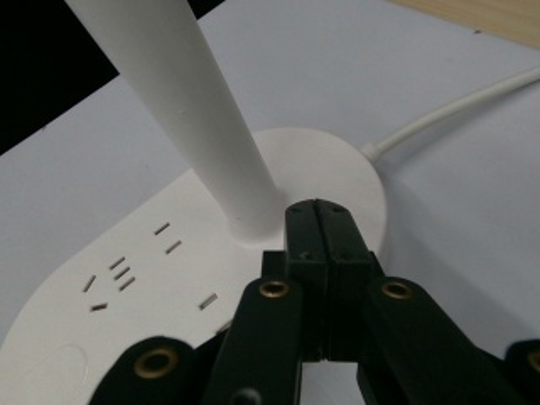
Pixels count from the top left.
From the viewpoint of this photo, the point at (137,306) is 14.7 cm away.
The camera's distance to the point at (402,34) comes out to 24.0 cm.
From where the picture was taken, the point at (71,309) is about 15.6 cm away.
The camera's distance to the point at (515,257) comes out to 14.4 cm.
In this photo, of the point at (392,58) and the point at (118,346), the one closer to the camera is the point at (118,346).
